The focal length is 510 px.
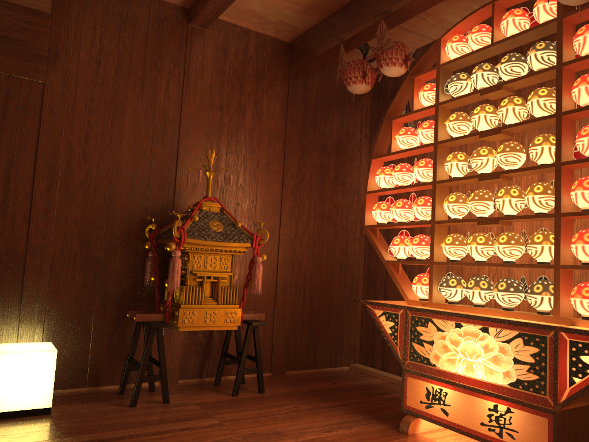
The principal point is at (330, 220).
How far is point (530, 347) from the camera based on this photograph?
2082 mm

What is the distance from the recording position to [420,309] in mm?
2615

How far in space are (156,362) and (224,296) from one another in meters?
0.53

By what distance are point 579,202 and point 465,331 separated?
762 mm

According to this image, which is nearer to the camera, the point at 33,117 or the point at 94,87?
the point at 33,117

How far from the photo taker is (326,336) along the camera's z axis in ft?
13.1

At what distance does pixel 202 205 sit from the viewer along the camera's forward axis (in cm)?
307

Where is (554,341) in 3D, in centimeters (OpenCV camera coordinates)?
(88, 47, 200)

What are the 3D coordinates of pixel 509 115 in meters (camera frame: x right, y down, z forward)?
(0.86, -0.50, 2.43)

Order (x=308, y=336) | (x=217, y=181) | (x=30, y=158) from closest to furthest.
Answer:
(x=30, y=158)
(x=217, y=181)
(x=308, y=336)

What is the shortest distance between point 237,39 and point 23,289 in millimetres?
2167

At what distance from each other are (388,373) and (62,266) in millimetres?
2331

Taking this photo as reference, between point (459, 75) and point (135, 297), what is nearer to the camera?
point (459, 75)

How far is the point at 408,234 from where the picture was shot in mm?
3116

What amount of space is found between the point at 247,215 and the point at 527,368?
7.28 ft

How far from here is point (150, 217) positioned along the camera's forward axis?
10.5ft

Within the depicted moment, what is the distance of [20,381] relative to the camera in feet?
8.09

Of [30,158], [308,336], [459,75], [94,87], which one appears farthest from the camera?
[308,336]

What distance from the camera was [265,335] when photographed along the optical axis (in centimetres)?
371

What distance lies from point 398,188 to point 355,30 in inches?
42.0

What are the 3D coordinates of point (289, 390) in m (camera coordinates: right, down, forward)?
(-0.27, 1.09, 3.29)

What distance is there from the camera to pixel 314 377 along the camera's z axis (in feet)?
12.2

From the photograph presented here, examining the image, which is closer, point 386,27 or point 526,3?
point 386,27
